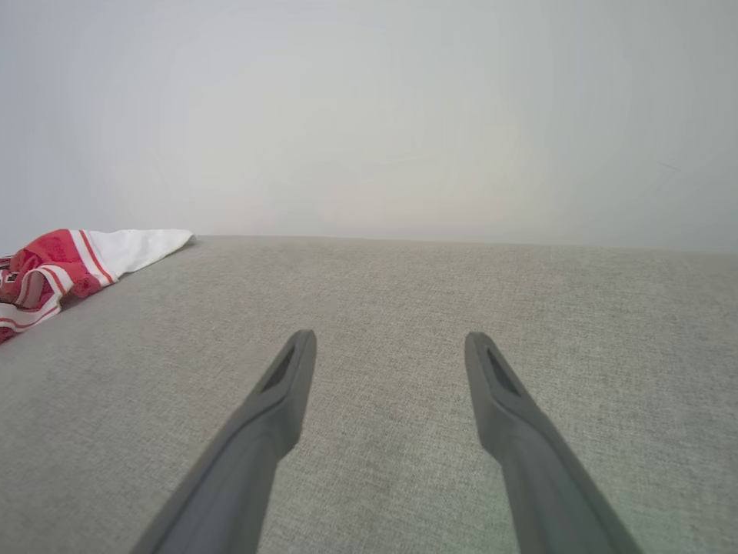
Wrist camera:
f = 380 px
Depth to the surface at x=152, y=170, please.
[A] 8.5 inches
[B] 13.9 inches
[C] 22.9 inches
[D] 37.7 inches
C
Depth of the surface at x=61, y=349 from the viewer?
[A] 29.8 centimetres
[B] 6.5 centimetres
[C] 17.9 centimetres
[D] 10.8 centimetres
A
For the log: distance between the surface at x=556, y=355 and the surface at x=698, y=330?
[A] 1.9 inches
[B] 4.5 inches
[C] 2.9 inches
C
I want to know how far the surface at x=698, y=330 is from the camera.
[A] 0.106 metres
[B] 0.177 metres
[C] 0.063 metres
B
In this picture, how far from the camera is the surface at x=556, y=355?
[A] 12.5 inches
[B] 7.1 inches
B
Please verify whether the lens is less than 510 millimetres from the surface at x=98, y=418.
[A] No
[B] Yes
B
